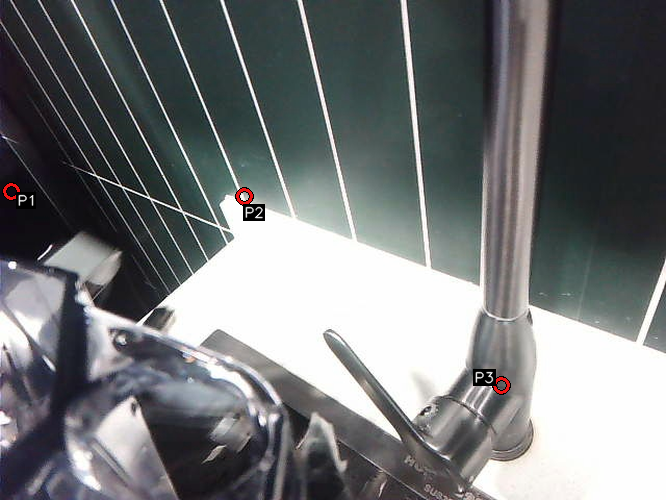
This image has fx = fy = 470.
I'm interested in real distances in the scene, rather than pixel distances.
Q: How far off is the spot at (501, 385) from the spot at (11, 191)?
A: 92.2cm
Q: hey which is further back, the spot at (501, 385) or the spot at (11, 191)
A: the spot at (11, 191)
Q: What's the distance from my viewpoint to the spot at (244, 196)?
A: 51.9cm
